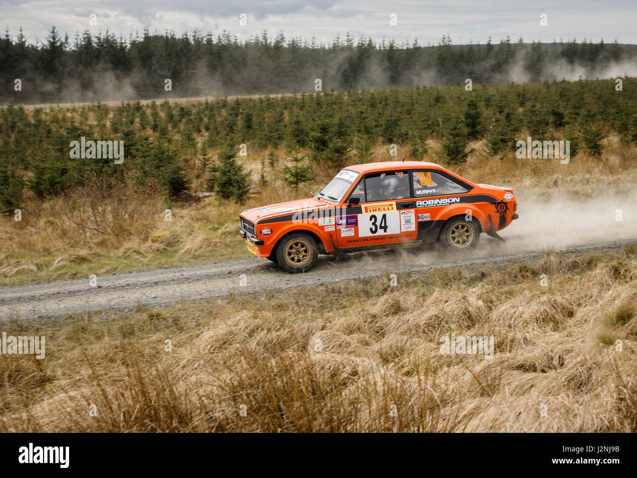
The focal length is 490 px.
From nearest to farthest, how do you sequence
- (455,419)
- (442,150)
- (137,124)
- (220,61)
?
1. (455,419)
2. (442,150)
3. (137,124)
4. (220,61)

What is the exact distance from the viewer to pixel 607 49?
7571 centimetres

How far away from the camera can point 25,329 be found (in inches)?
267

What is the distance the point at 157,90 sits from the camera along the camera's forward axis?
6371cm

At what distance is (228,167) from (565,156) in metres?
12.2

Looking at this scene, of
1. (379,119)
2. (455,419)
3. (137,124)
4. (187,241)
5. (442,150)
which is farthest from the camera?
(137,124)

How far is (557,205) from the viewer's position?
12.8 m

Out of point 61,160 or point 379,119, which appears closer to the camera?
point 61,160

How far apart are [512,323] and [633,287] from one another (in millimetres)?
2002

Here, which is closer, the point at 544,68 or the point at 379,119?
the point at 379,119

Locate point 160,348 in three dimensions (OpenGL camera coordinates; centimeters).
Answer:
(-184, -128, -574)

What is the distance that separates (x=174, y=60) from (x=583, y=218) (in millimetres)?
67559

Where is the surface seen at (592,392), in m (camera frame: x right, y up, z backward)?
(2.17, -1.22, -3.91)

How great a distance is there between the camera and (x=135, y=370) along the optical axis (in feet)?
12.6

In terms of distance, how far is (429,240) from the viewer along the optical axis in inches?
353

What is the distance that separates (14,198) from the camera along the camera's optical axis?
1556 cm

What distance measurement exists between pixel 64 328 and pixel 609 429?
251 inches

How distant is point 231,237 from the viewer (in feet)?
38.8

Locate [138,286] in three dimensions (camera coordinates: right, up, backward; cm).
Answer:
(-314, -84, -864)

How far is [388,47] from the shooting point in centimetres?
7518

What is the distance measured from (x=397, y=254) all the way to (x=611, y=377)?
5783mm

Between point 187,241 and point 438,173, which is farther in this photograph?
point 187,241

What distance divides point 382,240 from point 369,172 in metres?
1.22
